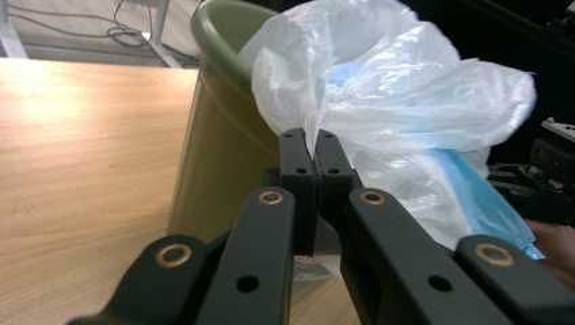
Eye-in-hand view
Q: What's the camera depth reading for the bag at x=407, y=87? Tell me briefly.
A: 147 millimetres or so.
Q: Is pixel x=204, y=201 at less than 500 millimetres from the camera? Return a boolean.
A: true
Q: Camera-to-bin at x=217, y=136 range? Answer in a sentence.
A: The camera is 164 millimetres from the bin at x=217, y=136.
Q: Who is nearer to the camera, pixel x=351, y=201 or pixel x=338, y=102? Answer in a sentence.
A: The nearer one is pixel x=351, y=201.
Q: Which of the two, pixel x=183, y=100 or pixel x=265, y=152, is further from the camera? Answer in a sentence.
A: The more distant is pixel x=183, y=100.
